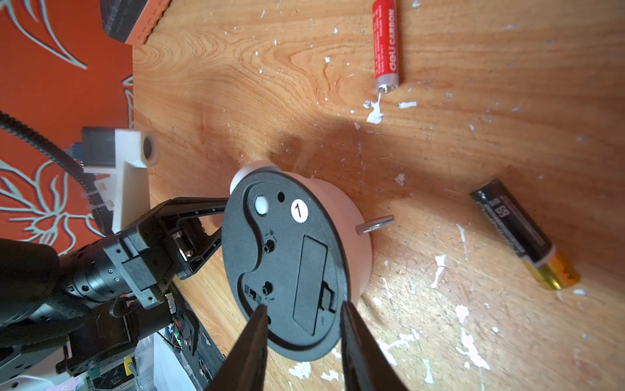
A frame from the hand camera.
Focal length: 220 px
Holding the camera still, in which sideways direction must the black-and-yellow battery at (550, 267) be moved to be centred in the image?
Left.

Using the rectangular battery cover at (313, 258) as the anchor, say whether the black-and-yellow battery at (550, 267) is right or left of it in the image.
Right.

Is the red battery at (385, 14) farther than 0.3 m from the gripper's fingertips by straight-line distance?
No.

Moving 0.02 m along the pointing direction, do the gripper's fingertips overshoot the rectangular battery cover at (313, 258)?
No.

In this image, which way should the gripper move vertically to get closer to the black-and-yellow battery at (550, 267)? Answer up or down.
Up.

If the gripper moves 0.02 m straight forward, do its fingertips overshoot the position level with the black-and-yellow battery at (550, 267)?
Yes.

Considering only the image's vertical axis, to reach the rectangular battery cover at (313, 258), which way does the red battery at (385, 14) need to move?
Down.

